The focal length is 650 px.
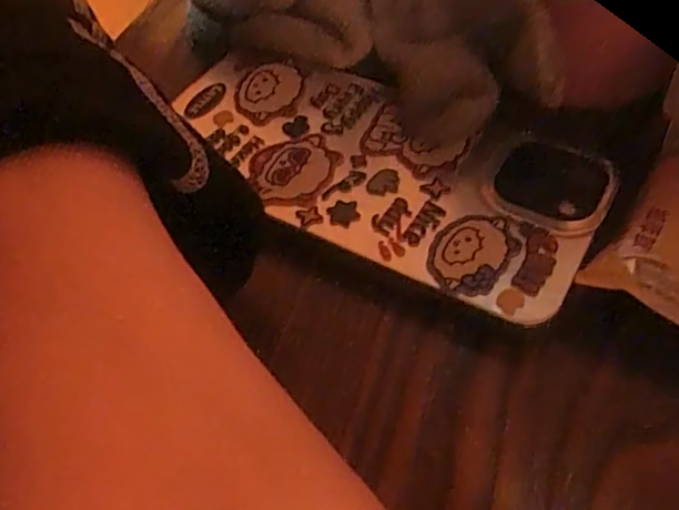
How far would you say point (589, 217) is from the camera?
0.182m

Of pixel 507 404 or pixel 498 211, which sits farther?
pixel 498 211

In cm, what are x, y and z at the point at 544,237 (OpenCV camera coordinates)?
(5.7, -0.5, 17.9)

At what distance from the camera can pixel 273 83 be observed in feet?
0.734

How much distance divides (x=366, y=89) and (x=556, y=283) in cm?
9.4

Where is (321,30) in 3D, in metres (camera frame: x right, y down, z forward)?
(-0.006, -0.078, 0.224)

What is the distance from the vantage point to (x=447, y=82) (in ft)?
0.647

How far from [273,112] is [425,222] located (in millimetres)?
68

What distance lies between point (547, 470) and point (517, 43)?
0.119 meters

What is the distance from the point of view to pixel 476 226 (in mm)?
182

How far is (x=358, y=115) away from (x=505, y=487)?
122mm

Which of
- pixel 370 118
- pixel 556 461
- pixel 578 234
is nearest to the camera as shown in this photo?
pixel 556 461

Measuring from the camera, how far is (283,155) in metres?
0.204

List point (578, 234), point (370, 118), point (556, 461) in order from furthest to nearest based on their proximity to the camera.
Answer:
point (370, 118), point (578, 234), point (556, 461)

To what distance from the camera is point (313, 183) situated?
0.642 ft

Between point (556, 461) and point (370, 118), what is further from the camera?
point (370, 118)

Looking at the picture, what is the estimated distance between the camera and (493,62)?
19.2 centimetres

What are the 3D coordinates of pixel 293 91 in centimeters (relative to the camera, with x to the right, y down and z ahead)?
(-1.6, -5.6, 22.2)

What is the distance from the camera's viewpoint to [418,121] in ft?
0.662

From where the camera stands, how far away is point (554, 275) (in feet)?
0.563

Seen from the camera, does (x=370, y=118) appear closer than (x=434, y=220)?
No

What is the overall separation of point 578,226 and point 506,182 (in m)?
0.025

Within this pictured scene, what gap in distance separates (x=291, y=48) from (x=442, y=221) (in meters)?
0.088
